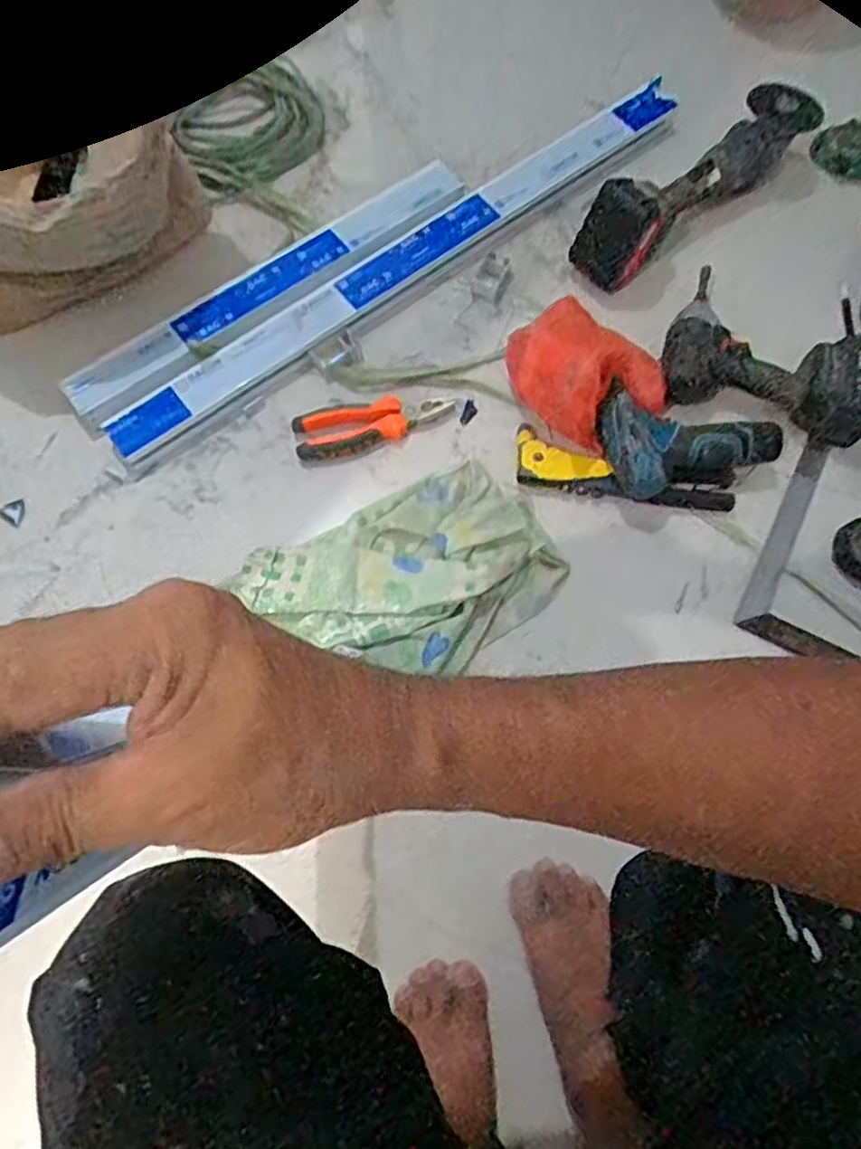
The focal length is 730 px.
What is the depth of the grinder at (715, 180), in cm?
92.9
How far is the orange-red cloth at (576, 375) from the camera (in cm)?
86.1
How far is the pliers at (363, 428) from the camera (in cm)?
88.8
